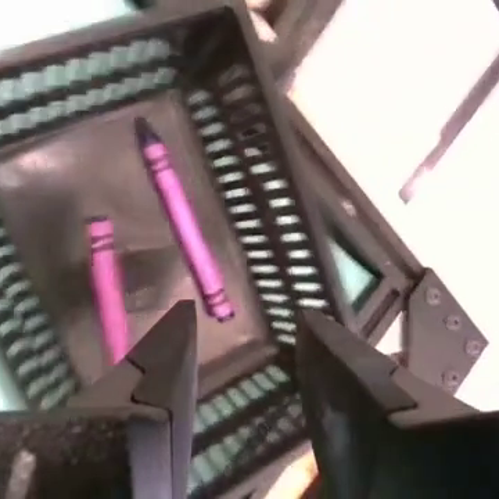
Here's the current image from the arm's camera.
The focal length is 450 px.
Test item: indicate whether the purple wax crayon at column 106, row 265 is located left or right of the gripper. -> Left.
please estimate depth for the purple wax crayon at column 106, row 265 -> 0.178 meters.
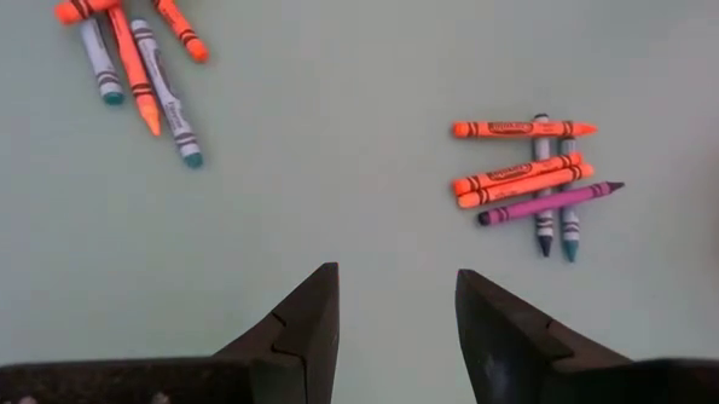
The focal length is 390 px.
Test item: indicate whether the orange crayon at column 483, row 180 is located left or right of the gripper. -> Right.
please estimate depth for the orange crayon at column 483, row 180 -> 0.228 meters.
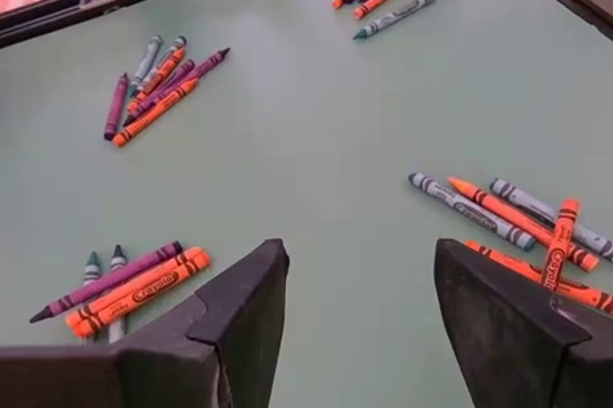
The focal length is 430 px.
Test item: indicate whether the orange crayon at column 584, row 259 is located left or right of the gripper. -> Right.
please estimate depth for the blue-grey crayon at column 466, row 206 -> 0.261 meters.
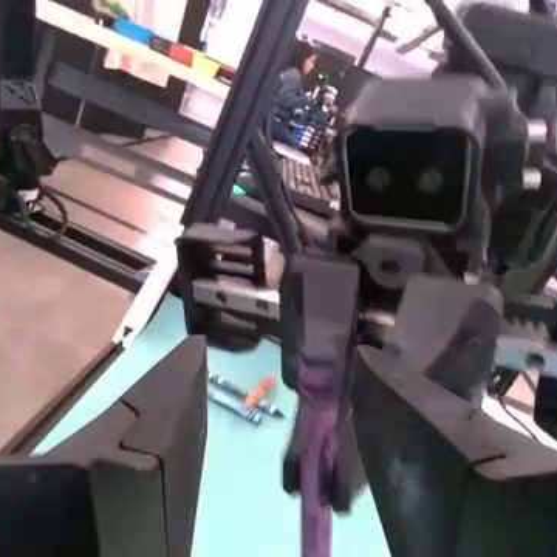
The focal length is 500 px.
Test item: indicate whether the blue crayon at column 239, row 409 is located left or right of the gripper. -> Left.
please estimate depth for the blue crayon at column 239, row 409 -> 0.488 meters.
